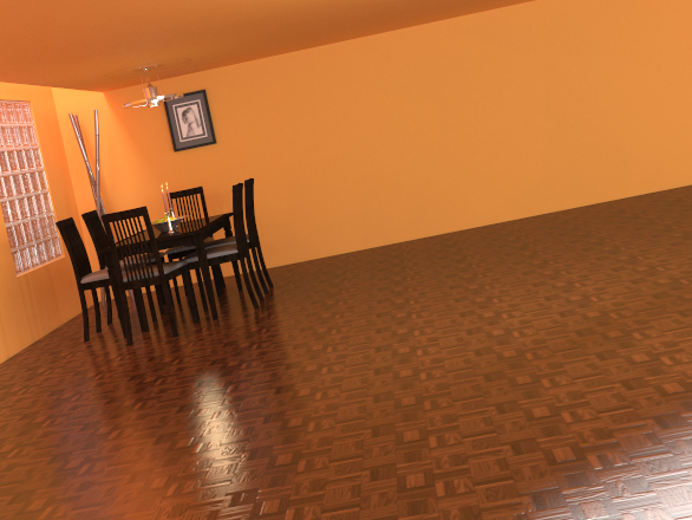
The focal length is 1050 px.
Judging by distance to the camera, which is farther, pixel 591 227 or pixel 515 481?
pixel 591 227

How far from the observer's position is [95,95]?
8.61 metres

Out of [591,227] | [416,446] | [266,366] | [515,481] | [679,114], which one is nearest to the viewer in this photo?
[515,481]

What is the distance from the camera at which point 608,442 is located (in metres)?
3.00

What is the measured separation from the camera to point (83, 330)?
7.34 m

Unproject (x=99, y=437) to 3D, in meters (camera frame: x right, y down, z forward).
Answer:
(-0.98, 0.71, 4.22)

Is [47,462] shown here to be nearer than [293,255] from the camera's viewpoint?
Yes

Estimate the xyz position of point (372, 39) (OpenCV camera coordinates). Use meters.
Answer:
(0.22, -1.80, 8.47)

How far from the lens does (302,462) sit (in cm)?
337

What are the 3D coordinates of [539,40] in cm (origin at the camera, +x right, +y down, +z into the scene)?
(156, -177, 842)

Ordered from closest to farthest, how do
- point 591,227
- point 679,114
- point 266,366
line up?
1. point 266,366
2. point 591,227
3. point 679,114

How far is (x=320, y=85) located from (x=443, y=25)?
3.65ft

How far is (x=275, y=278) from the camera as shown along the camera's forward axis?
8020 mm

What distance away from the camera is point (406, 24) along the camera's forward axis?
8123 mm

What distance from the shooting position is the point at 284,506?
301cm

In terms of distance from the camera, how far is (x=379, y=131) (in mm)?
8572

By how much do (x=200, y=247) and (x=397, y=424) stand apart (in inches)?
126

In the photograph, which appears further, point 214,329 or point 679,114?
point 679,114

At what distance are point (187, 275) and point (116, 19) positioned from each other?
2.22m

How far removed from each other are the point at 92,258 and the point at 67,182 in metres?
0.67

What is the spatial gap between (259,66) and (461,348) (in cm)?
465

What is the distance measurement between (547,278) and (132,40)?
2.60 metres

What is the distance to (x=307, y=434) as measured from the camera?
12.1ft
